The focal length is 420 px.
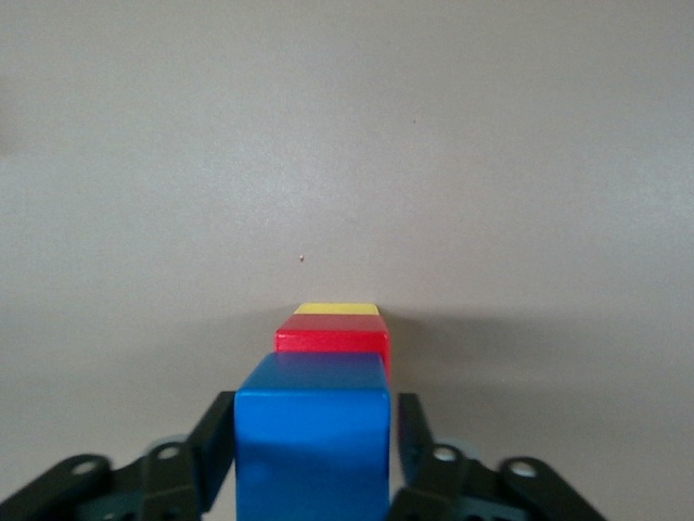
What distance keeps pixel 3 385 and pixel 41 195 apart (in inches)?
5.22

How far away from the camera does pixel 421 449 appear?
0.118 metres

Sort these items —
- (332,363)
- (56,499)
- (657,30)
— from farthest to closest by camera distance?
1. (657,30)
2. (332,363)
3. (56,499)

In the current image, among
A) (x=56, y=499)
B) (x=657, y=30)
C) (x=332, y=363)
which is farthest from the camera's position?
(x=657, y=30)

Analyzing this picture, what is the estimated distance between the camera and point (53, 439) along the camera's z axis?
0.936 feet

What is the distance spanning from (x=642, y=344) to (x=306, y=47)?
0.962ft

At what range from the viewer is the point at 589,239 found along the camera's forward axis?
0.889 feet

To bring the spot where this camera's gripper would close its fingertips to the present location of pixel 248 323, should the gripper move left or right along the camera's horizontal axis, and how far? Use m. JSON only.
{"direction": "left", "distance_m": 0.056}

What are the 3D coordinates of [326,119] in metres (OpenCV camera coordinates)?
(-0.015, -0.093, 0.273)

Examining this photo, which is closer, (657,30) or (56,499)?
(56,499)

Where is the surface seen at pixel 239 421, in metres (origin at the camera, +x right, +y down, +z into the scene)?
(-0.035, 0.051, 0.133)

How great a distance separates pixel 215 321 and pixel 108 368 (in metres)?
0.081

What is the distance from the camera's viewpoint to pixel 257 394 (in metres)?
0.132

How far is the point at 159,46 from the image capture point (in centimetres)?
27.5

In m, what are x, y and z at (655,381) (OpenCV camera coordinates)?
(0.200, 0.078, 0.272)

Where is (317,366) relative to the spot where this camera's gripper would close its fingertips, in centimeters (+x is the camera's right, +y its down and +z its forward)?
(-0.1, -2.1, -0.6)

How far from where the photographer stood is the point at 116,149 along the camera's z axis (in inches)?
10.93

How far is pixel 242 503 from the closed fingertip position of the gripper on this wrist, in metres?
0.042

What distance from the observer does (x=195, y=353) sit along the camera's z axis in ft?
0.921

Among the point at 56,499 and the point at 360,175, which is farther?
the point at 360,175

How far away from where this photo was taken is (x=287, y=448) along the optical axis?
132 mm

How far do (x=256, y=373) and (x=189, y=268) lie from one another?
0.153 metres

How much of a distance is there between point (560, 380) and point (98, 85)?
0.363 m

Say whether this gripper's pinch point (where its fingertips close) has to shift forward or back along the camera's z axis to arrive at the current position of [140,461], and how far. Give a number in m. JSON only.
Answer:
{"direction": "back", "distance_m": 0.048}

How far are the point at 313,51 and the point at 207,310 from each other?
18.4cm

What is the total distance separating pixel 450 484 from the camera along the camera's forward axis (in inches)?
3.98
